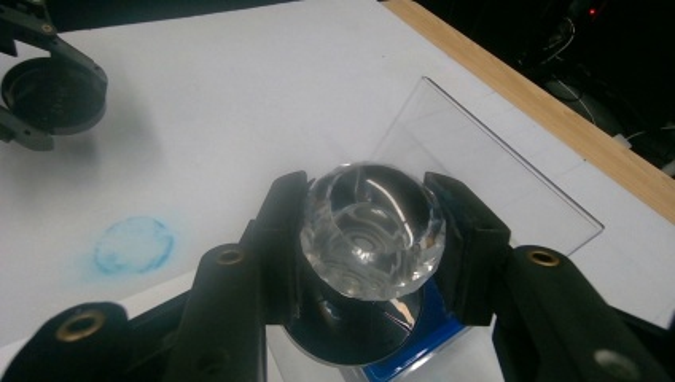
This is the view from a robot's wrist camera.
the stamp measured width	36 millimeters
